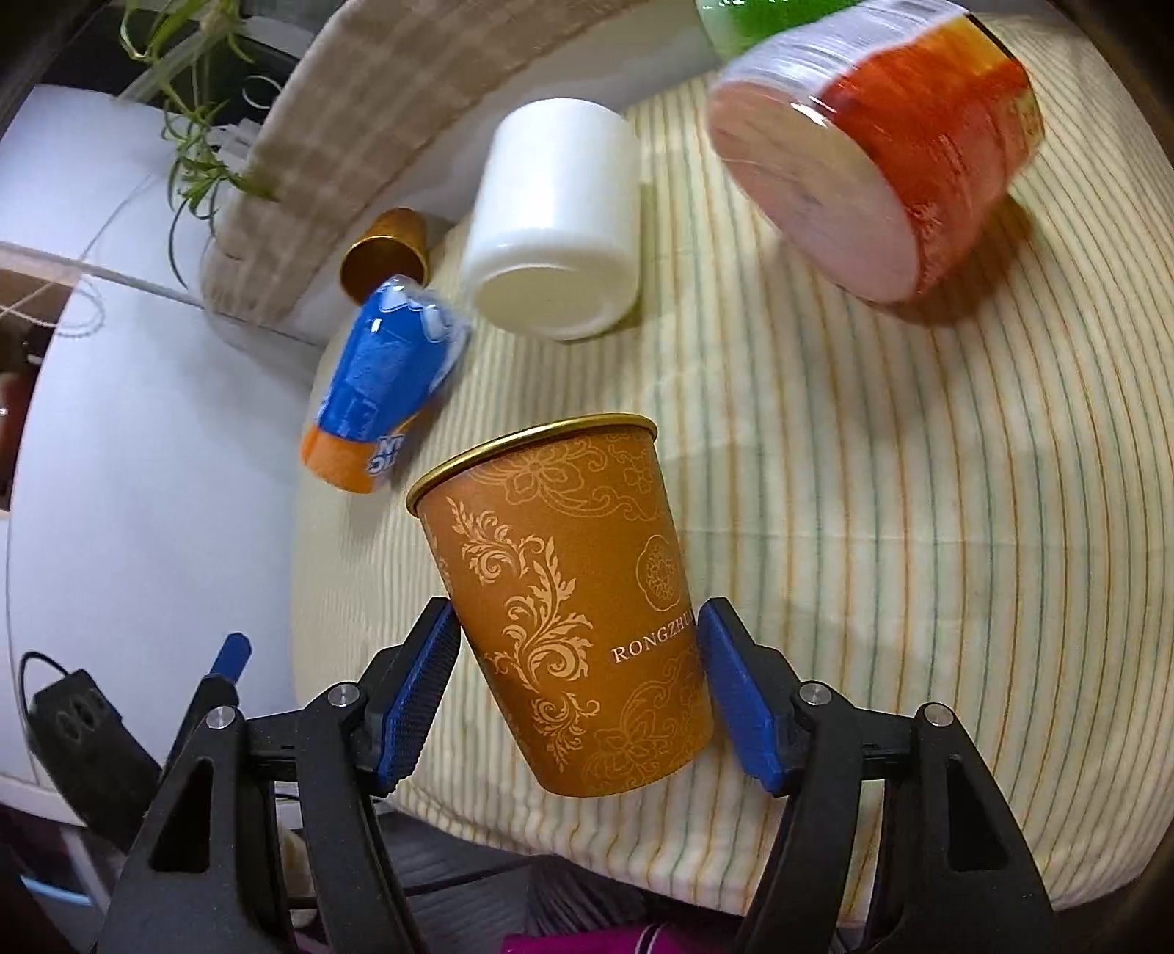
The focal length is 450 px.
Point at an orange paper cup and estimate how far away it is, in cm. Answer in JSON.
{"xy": [571, 602], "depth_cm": 9.1}
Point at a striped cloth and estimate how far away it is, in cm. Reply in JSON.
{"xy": [916, 514], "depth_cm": 10.2}
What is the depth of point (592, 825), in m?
0.143
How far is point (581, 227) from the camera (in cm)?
13.5
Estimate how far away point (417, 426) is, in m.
0.276
